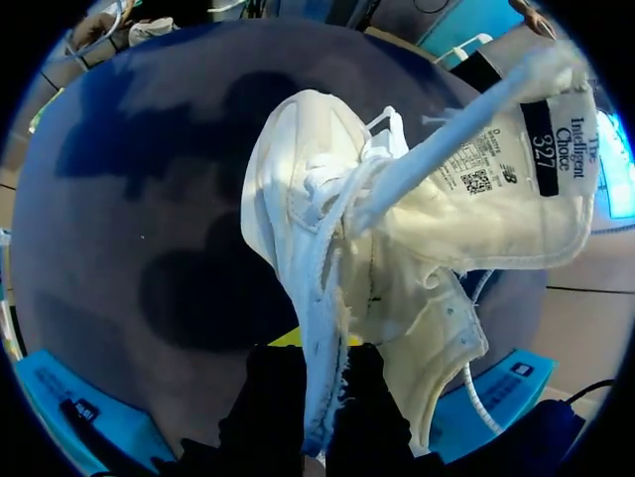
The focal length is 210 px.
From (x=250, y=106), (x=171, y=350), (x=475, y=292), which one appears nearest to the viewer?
(x=171, y=350)

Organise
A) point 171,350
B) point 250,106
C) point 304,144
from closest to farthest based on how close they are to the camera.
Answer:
1. point 304,144
2. point 171,350
3. point 250,106

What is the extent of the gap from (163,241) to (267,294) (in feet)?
0.394

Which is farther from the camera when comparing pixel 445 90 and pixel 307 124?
pixel 445 90

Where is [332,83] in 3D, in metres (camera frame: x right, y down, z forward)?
(0.022, -0.205, 0.214)

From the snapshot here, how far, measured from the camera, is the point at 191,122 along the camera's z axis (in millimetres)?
178

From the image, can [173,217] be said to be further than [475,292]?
No

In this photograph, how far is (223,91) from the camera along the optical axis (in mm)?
186

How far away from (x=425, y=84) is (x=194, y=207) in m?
0.396

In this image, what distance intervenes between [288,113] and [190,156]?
13.4cm

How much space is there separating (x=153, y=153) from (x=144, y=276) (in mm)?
137

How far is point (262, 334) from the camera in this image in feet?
0.614

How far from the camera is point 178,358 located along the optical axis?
166 millimetres

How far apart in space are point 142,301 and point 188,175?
0.472 feet

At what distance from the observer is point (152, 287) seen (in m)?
0.165

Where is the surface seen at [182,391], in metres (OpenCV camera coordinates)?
(-0.158, 0.174, 0.163)

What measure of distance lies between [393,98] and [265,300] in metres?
0.305

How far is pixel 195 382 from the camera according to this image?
0.552ft

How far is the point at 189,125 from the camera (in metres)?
0.178

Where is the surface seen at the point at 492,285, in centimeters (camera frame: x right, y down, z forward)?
(30.3, 7.3, 26.0)

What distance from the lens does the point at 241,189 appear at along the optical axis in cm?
18.9

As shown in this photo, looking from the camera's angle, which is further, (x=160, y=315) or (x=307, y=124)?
(x=160, y=315)

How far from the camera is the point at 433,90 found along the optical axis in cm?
25.3
